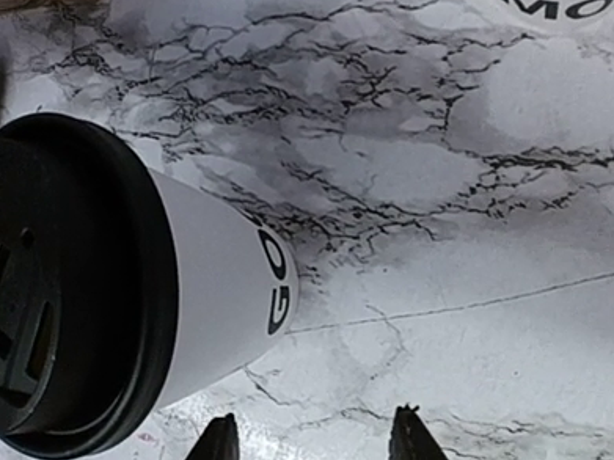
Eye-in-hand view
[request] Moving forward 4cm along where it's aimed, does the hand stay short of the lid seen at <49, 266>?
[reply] no
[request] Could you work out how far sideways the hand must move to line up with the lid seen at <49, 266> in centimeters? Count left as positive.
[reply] 5.4
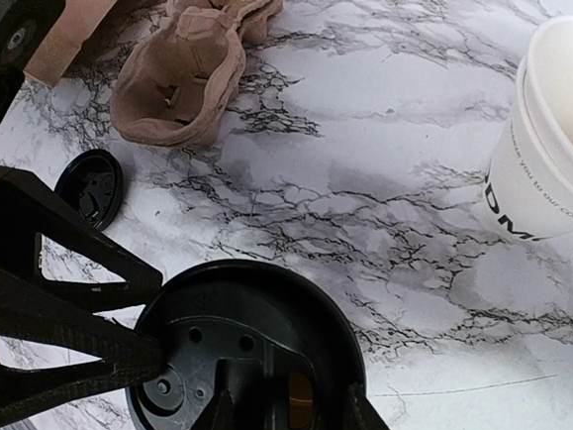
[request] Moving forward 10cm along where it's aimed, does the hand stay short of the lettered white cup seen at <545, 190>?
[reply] no
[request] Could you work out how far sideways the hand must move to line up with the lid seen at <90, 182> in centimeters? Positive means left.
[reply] 18.9
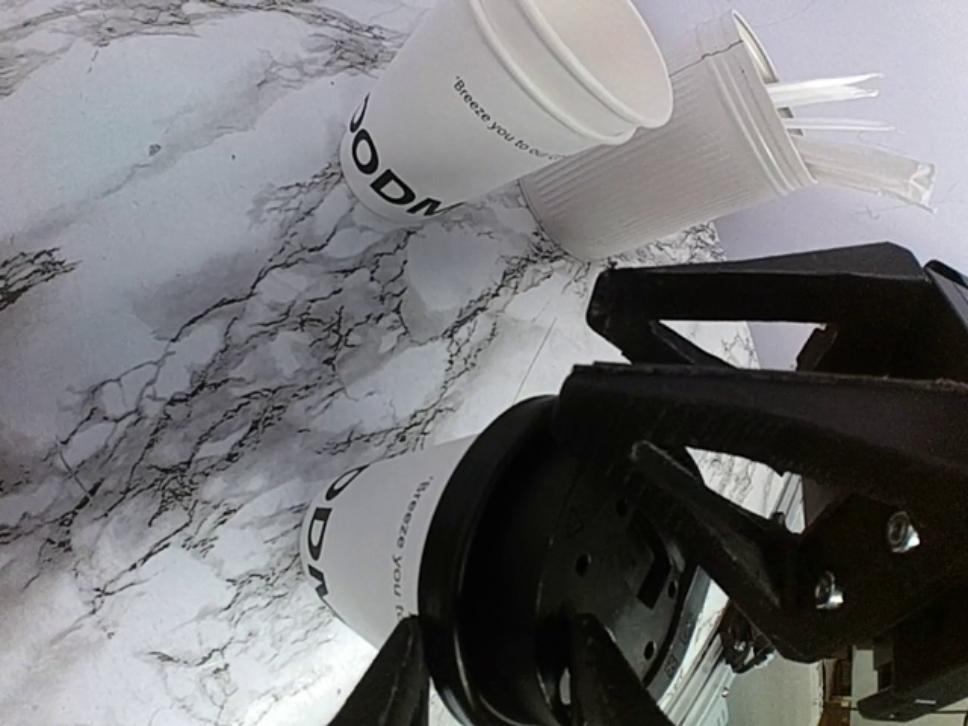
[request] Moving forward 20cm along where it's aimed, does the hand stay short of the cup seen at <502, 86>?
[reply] no
